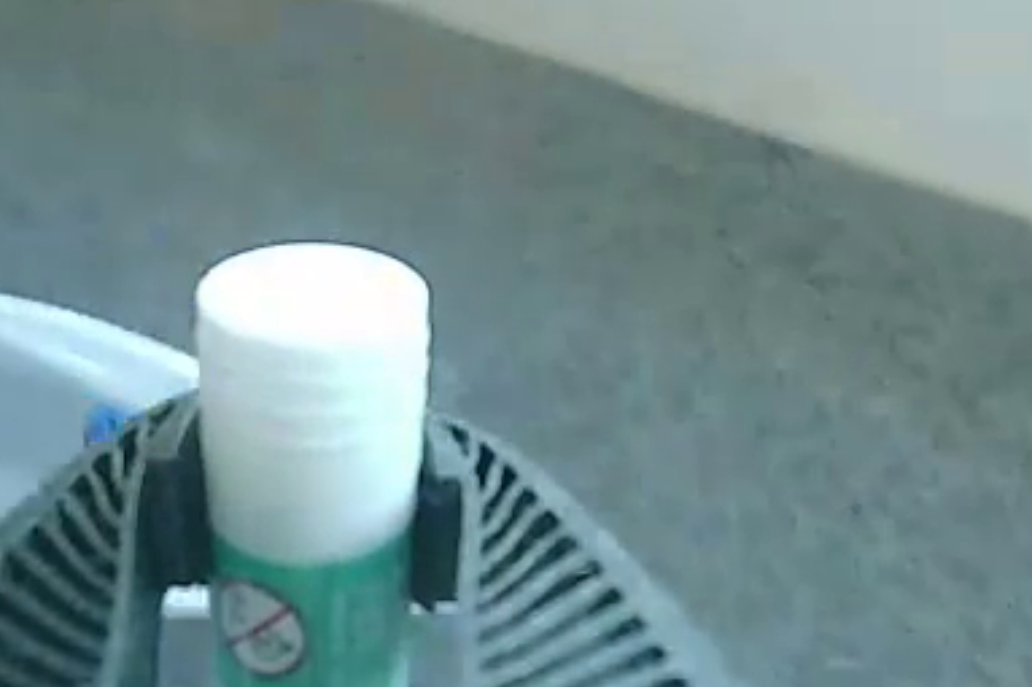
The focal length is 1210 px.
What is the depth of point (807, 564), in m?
0.36
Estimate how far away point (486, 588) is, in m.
0.10
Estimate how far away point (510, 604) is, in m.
0.10
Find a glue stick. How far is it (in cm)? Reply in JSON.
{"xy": [313, 332], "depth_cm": 10.7}
